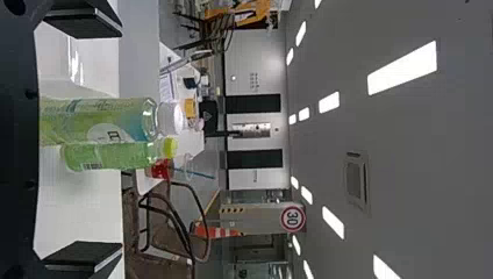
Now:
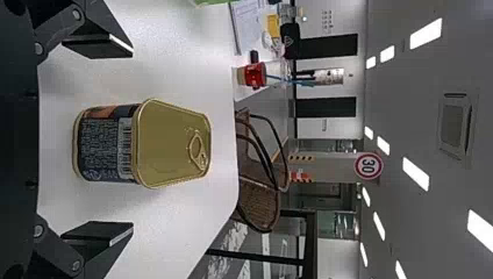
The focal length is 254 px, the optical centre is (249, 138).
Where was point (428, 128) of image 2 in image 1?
[339, 181]
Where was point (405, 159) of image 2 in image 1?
[324, 208]
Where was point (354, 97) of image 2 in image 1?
[280, 149]
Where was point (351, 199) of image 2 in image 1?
[284, 248]
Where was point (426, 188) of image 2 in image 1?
[342, 237]
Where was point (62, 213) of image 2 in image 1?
out of view
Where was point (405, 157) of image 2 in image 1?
[324, 206]
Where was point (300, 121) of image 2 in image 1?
[232, 172]
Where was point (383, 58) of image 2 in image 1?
[301, 117]
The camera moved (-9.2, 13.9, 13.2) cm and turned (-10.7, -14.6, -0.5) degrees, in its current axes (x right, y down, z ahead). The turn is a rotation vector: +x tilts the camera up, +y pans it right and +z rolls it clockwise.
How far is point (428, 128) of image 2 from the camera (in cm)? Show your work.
In image 1: (339, 181)
Lens distortion: small
Without the rotation = (339, 181) rotated by (10.7, 14.6, 0.5) degrees = (419, 137)
Shift in x = 419 - 428 = -9 px, too small to triangulate
Estimated depth ≈ 403.7 cm
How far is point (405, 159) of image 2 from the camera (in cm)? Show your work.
In image 1: (324, 208)
Lens distortion: small
Without the rotation = (324, 208) rotated by (10.7, 14.6, 0.5) degrees = (397, 165)
Shift in x = 397 - 405 = -8 px, too small to triangulate
Estimated depth ≈ 498.9 cm
